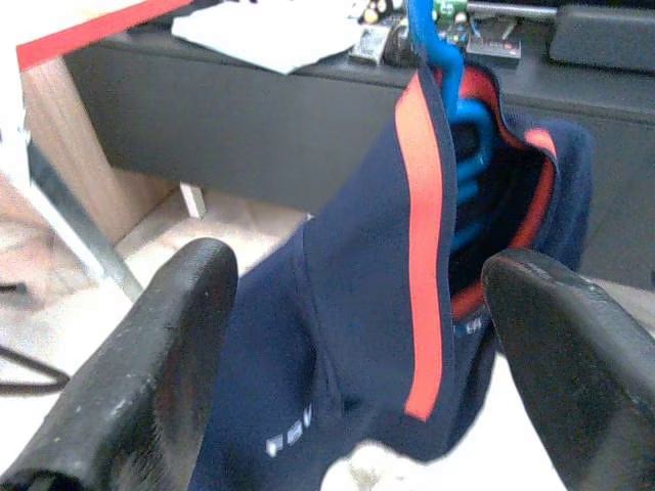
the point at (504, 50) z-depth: 29.8 inches
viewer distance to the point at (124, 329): 2.6 inches
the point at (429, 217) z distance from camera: 5.2 inches
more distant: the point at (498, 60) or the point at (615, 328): the point at (498, 60)
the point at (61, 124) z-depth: 37.3 inches
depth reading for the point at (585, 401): 2.6 inches
